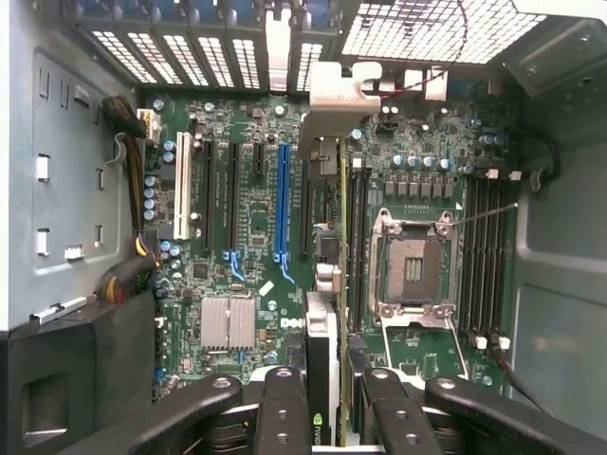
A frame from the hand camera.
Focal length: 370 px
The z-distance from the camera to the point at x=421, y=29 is 9.4 inches.
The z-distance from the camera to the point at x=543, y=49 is 9.4 inches.
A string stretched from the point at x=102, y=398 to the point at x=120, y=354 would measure 1.1 inches.
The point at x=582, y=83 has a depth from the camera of 9.6 inches.
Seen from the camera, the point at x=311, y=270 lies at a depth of 12.6 inches.
